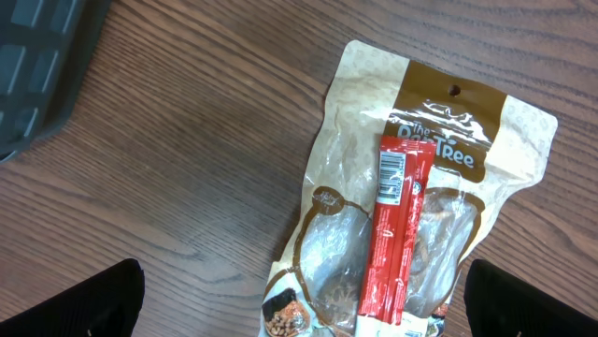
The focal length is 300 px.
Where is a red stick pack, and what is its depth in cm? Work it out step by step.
Pixel: (405, 154)
Endpoints: (372, 236), (414, 242)
Span in the image = √((414 - 372)² + (242 - 236)²) = 42 px
Real span ≈ 2.7 cm
Distance = focal length · real span / span in the image = 300 · 2.7 / 42 = 19.3 cm
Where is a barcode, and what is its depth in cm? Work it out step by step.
Pixel: (391, 178)
Endpoints: (389, 203), (393, 153)
Span in the image = √((393 - 389)² + (203 - 153)²) = 50 px
Real span ≈ 3.2 cm
Distance = focal length · real span / span in the image = 300 · 3.2 / 50 = 19.2 cm
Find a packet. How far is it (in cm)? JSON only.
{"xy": [393, 97], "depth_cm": 19.8}
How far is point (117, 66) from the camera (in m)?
0.22
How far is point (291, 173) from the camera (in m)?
0.23
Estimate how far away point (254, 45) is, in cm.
20.9
